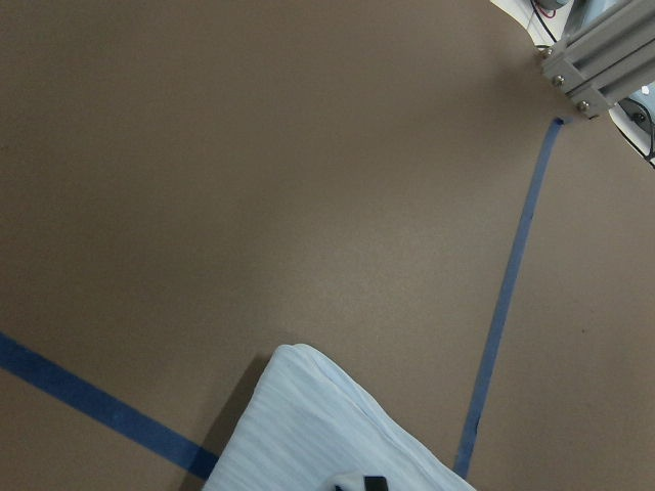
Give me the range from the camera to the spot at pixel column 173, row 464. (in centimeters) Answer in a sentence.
From the viewpoint of this photo, the spot at pixel column 173, row 464 is 18.9 cm away.

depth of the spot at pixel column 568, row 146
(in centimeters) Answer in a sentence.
The spot at pixel column 568, row 146 sits 39.4 cm from the camera.

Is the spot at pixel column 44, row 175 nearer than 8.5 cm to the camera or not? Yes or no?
no

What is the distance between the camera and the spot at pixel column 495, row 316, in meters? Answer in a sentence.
Seen from the camera, the spot at pixel column 495, row 316 lies at a depth of 0.298 m.

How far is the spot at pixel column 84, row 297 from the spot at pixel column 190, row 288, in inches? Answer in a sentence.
The vector from the spot at pixel column 84, row 297 to the spot at pixel column 190, row 288 has a length of 1.7 in.

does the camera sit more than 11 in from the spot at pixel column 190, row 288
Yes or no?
no

